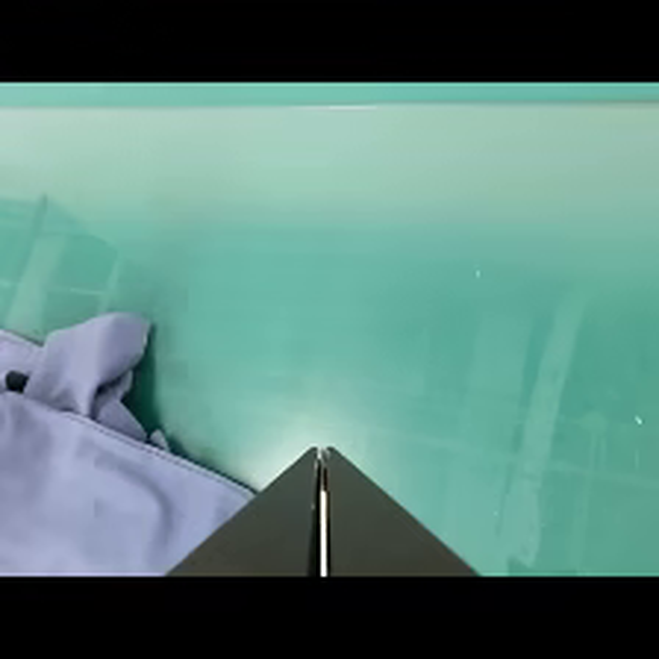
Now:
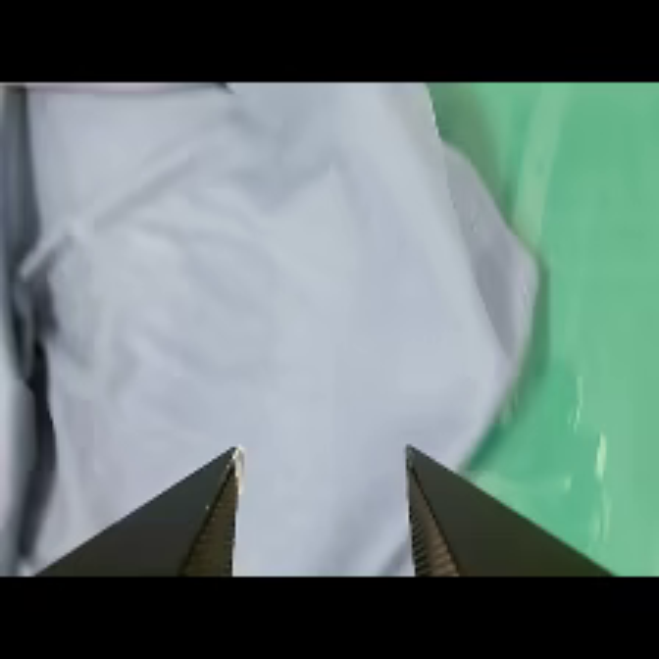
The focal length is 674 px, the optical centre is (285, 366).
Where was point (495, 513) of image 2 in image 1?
on the gripper
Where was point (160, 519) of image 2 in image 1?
on the gripper
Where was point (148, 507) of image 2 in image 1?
on the gripper
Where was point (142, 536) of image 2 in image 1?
on the gripper
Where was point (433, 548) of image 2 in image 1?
on the gripper
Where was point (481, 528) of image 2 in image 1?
on the gripper
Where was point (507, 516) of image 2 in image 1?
on the gripper
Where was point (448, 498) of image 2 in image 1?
on the gripper
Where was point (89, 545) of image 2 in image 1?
on the gripper
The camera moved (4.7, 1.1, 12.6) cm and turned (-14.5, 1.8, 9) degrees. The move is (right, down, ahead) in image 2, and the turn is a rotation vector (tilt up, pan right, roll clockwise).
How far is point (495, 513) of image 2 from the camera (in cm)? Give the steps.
In image 1: it moves with the camera, so can't triangulate
Estimated depth: about 12.4 cm
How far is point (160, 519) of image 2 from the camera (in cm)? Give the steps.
In image 1: it moves with the camera, so can't triangulate
Estimated depth: about 12.5 cm
